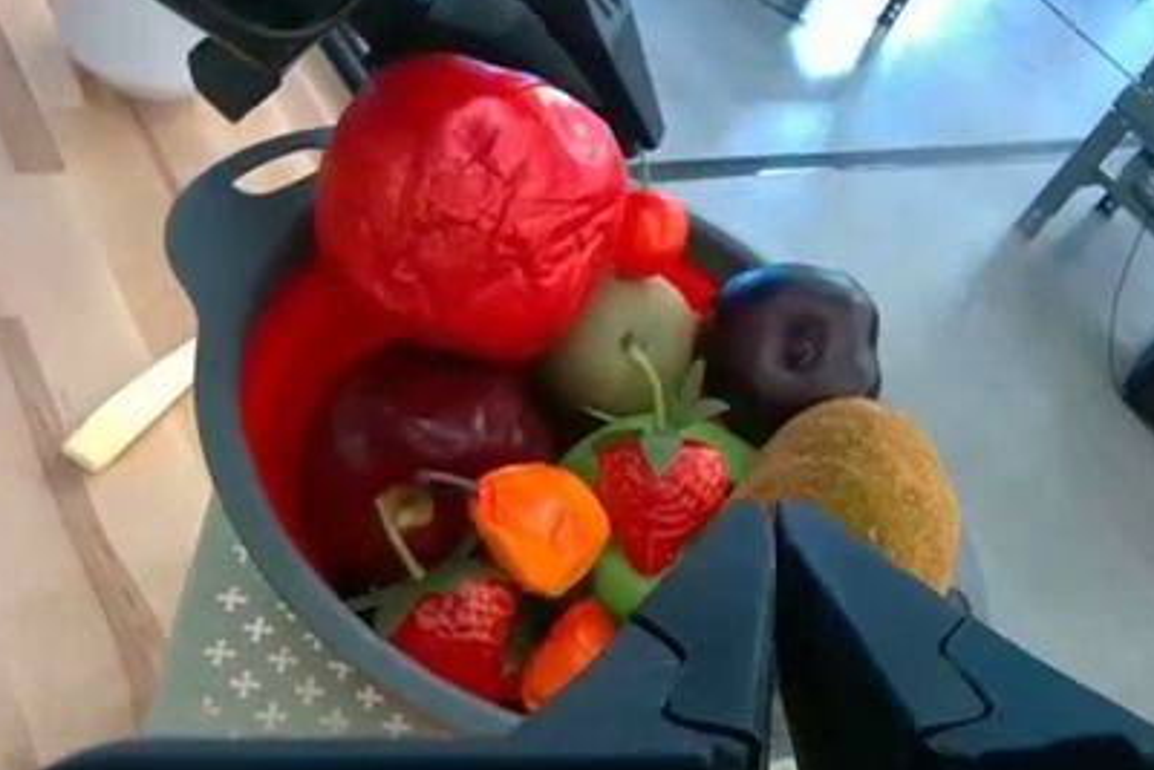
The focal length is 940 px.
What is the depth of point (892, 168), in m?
2.92
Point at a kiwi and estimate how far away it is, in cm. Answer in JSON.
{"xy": [858, 480], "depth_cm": 21.6}
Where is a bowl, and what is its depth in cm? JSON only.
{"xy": [217, 310], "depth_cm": 21.7}
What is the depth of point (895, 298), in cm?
245.4
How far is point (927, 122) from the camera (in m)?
3.26
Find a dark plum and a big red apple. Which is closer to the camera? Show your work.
Dark plum: at (791, 333), depth ≈ 27.1 cm
Big red apple: at (471, 203), depth ≈ 22.4 cm
Comparison: 22.4 < 27.1
Answer: big red apple
